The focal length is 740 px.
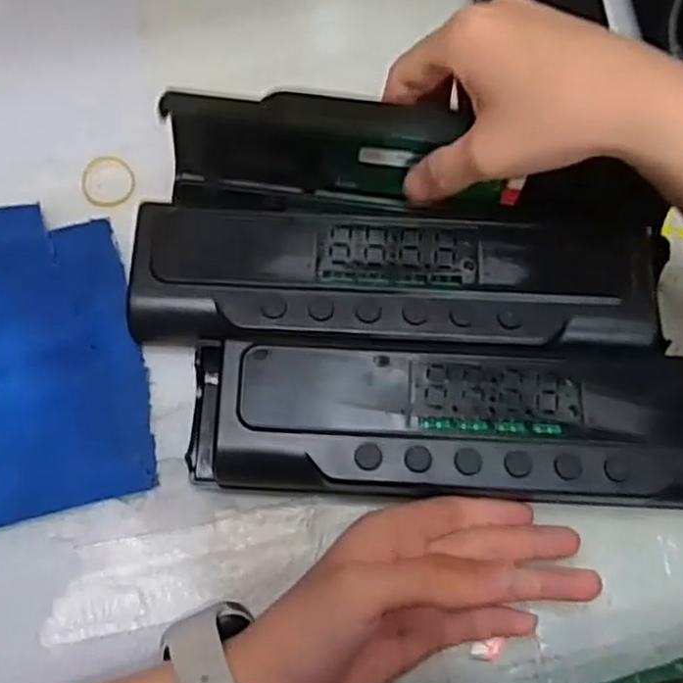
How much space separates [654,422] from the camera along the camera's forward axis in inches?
13.25

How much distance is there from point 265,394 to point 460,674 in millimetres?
155

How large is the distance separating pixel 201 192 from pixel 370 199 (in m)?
0.087

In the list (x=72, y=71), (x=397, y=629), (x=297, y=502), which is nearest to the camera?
(x=397, y=629)

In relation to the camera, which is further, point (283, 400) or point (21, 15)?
point (21, 15)

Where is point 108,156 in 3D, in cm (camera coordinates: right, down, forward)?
(-12.6, -9.9, 40.6)

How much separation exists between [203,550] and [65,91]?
0.260 meters

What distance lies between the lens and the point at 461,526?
328 millimetres

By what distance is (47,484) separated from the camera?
339 mm

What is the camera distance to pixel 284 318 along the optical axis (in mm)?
347

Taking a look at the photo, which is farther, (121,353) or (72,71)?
(72,71)

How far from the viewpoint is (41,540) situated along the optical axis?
0.329 meters

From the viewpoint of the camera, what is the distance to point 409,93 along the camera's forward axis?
36.2 centimetres

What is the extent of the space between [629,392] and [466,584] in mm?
135

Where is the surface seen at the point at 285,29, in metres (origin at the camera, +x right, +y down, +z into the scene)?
(-0.033, -0.180, 0.452)

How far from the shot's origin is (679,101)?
28.4 centimetres

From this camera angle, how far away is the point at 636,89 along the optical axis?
287mm

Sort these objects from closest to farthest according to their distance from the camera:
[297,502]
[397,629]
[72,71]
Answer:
[397,629]
[297,502]
[72,71]

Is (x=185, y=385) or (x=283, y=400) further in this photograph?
(x=185, y=385)

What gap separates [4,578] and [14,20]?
0.305m

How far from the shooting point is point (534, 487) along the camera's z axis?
326 millimetres

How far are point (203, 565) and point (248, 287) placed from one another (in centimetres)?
13.1

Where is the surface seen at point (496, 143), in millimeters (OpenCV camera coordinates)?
(62, -79, 315)
